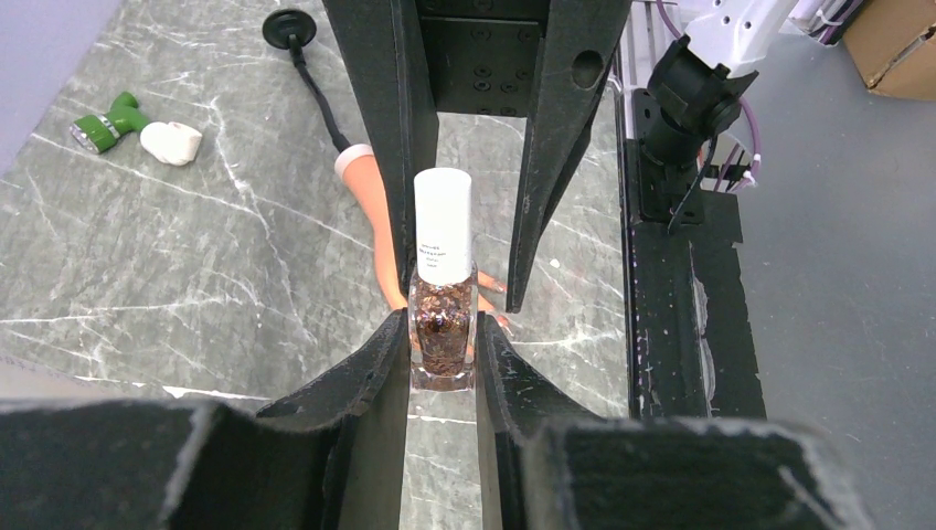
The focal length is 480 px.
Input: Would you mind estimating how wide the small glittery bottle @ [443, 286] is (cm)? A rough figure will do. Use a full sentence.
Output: Side to side, the width of the small glittery bottle @ [443, 286] is about 2 centimeters.
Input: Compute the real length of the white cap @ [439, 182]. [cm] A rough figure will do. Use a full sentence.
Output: The estimated length of the white cap @ [439, 182] is 3 centimeters.
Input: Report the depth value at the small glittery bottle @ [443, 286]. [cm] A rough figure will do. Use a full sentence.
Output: Relative to the camera, the small glittery bottle @ [443, 286] sits at a depth of 14 centimeters.
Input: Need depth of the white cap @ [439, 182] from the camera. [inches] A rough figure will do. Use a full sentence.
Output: From the viewpoint of this photo, the white cap @ [439, 182] is 5 inches away.
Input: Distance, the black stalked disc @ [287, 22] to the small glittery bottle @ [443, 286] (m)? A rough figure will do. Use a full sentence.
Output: The segment joining the black stalked disc @ [287, 22] and the small glittery bottle @ [443, 286] has a length of 0.59 meters.
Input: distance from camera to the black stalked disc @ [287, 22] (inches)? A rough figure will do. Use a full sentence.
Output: Measured from the camera, the black stalked disc @ [287, 22] is 23 inches away.
